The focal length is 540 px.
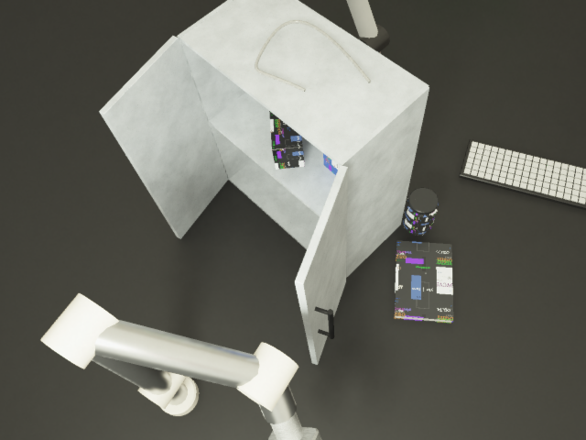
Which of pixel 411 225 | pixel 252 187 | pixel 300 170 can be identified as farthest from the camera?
pixel 252 187

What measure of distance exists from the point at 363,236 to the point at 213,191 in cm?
47.9

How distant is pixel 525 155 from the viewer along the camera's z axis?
150.2 centimetres

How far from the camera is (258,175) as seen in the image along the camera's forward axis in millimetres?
1552

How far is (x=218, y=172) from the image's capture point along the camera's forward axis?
1.491m

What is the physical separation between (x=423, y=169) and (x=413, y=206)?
240 millimetres

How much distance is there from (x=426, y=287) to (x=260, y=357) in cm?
65.9

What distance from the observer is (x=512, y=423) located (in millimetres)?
1199

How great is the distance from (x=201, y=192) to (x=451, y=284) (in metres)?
0.699

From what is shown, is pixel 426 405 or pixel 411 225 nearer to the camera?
pixel 426 405

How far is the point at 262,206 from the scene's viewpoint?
150.2cm

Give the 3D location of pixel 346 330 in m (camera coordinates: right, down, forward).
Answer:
(0.133, 0.273, 1.328)

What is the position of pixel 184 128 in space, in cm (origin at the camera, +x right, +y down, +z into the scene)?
(-25.3, -21.3, 125.3)

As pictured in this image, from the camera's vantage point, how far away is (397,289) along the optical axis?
1.344 metres

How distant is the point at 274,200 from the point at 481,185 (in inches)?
22.75

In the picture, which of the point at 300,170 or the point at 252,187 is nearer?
the point at 300,170

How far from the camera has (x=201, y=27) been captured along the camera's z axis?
109.3 centimetres

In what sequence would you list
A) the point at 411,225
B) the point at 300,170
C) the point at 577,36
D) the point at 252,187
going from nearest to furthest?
the point at 300,170 < the point at 411,225 < the point at 252,187 < the point at 577,36

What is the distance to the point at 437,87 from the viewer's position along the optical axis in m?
1.661

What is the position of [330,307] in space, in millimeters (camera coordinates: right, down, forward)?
(84, 198, 1213)

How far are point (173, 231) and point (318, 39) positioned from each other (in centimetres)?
67.1

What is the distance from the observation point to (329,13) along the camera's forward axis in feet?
6.073

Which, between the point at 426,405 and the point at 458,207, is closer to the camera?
the point at 426,405
